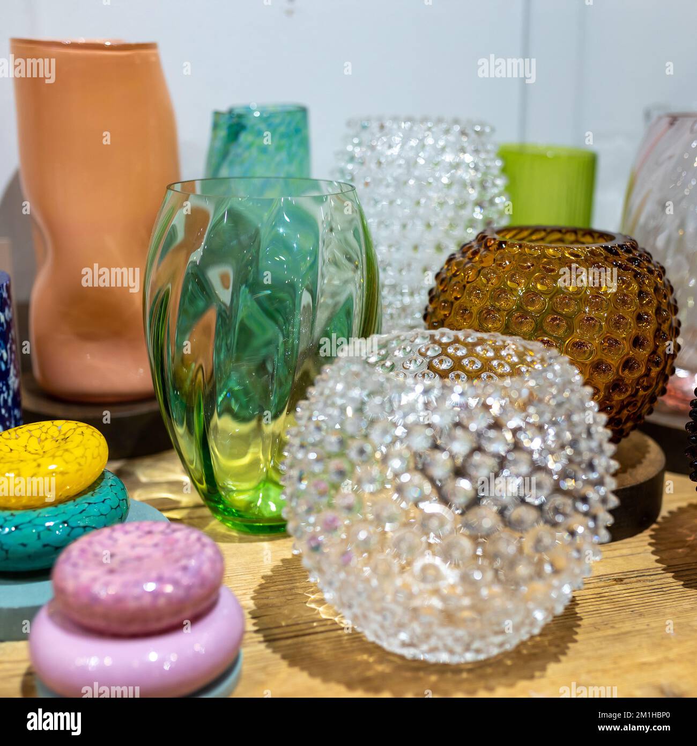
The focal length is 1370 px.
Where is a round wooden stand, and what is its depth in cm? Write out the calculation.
Position in the image: (118, 429)
Edges: (22, 396), (171, 441)
Size in pixels = sqrt((171 - 22)^2 + (441 - 396)^2) = 156 px
True size: about 11.4 cm
Depth = focal length * true size / size in pixels = 1370 * 11.4 / 156 = 100.1 cm
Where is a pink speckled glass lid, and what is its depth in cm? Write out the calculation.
Position in the image: (138, 577)
Edges: (54, 588), (223, 567)
Size in pixels = sqrt((223 - 54)^2 + (588 - 567)^2) = 170 px
True size: about 8.7 cm
Depth = focal length * true size / size in pixels = 1370 * 8.7 / 170 = 70.1 cm
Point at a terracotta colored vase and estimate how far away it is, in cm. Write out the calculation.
Position in the image: (91, 206)
Edges: (91, 42), (91, 400)
Size in pixels = 400 - 42 = 358 px
True size: about 25.6 cm
Depth = focal length * true size / size in pixels = 1370 * 25.6 / 358 = 98.0 cm
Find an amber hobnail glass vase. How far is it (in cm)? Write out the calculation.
Position in the image: (569, 306)
Edges: (455, 253), (674, 356)
Size in pixels = sqrt((674 - 455)^2 + (356 - 253)^2) = 242 px
True size: about 15.4 cm
Depth = focal length * true size / size in pixels = 1370 * 15.4 / 242 = 87.2 cm
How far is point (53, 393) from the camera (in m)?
1.022
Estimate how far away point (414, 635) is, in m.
0.712
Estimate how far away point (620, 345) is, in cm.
86.3
